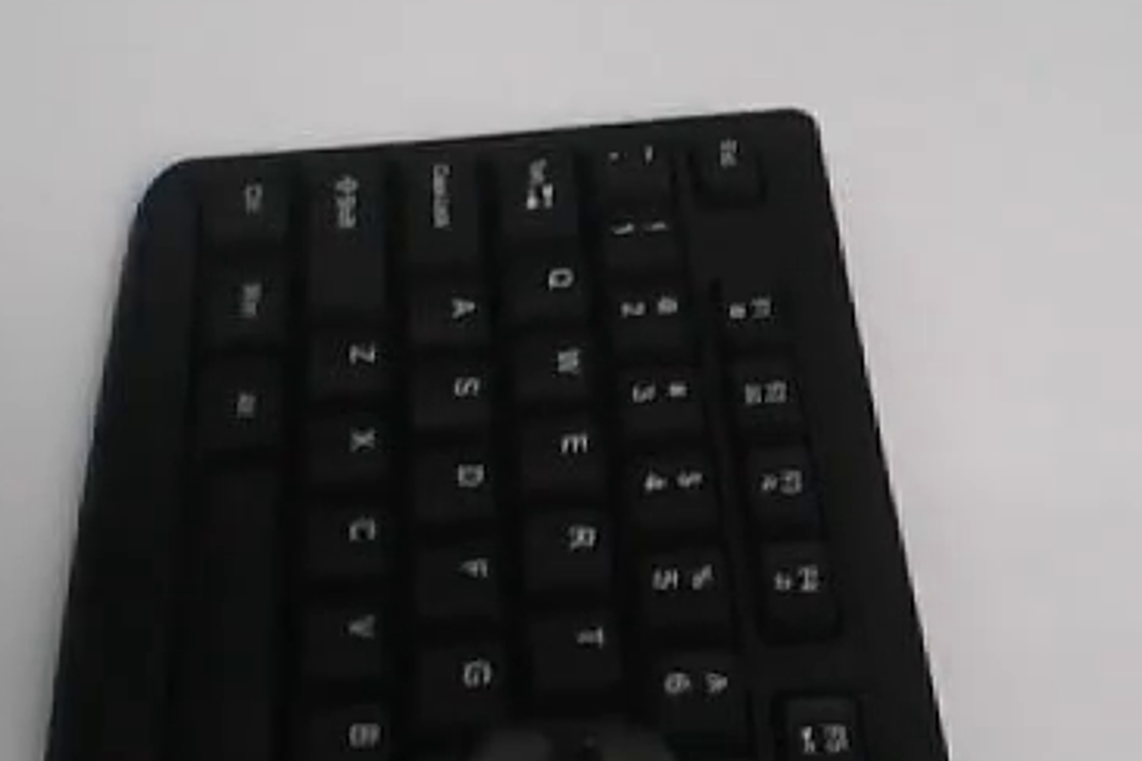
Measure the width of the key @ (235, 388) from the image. 1.5 centimeters
